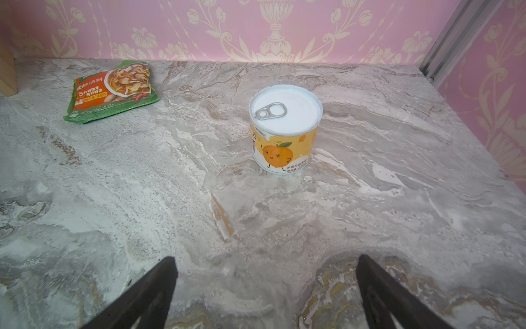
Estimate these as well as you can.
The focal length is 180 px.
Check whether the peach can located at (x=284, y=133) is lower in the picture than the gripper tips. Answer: No.
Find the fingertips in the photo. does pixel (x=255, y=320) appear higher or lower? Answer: Pixel (x=255, y=320) is lower in the photo.
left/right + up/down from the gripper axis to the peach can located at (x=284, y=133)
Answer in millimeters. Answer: Go 20 millimeters right and 32 millimeters up.
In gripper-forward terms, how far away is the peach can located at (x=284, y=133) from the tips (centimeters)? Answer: Close to 9.9 centimeters.
